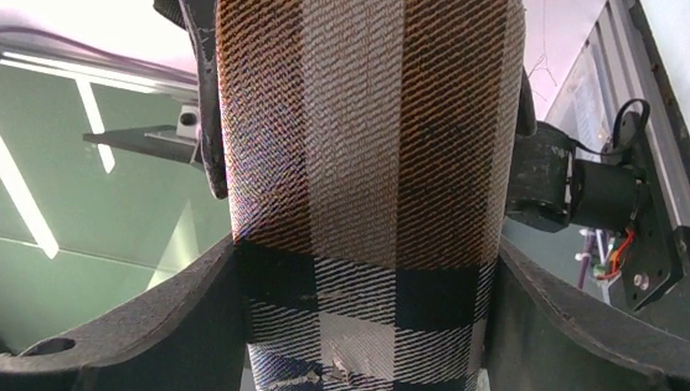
> distance from camera to the point at (302,99) in mm? Just the number.
103
> Which is nearer to the camera, would you say: the point at (586,288) or the point at (498,224)?
point at (498,224)
> Work out how far the point at (498,224) is from the point at (41,322). Use mm. Just the number.
3188
> which is deeper the point at (41,322) or the point at (439,337)
point at (41,322)
> What's the range from the camera to the point at (397,199) in mm? Just the number.
106
> Depth reading at the point at (298,230) in mm? Just the number.
114
